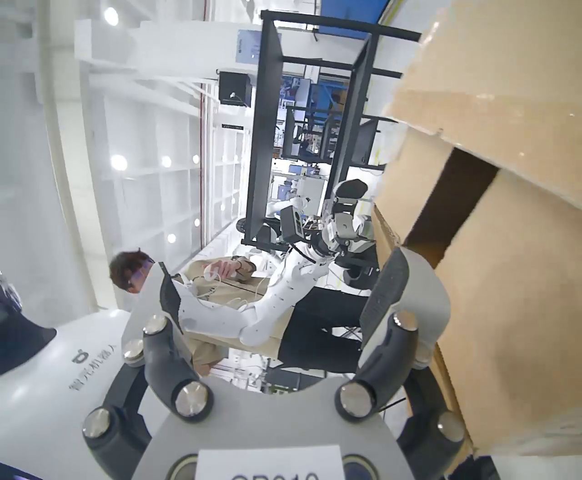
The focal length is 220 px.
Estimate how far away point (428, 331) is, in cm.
8.0
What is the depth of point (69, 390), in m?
0.276
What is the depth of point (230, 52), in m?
3.138
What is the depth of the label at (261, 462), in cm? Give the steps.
Real span ≈ 3.5 cm
Edges: (198, 462), (342, 462)
Span in the image = 342 - 198 = 144 px
Distance from the camera = focal length * real span / span in the image = 220 * 3.5 / 144 = 5.3 cm
